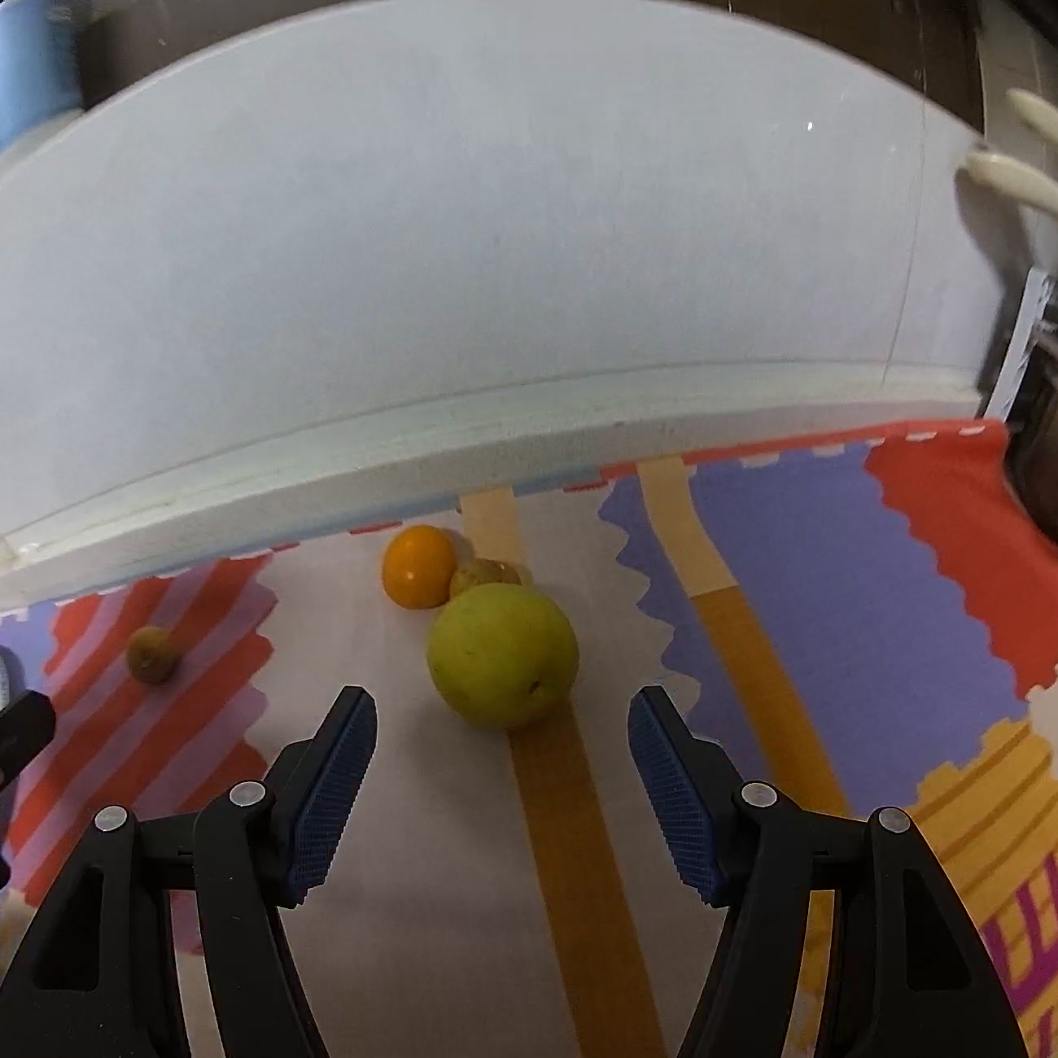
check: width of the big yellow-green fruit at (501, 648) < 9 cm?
Yes
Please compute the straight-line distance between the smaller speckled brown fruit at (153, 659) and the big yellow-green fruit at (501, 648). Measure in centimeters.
Roughly 16.6 cm
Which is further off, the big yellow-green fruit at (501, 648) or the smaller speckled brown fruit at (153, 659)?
The smaller speckled brown fruit
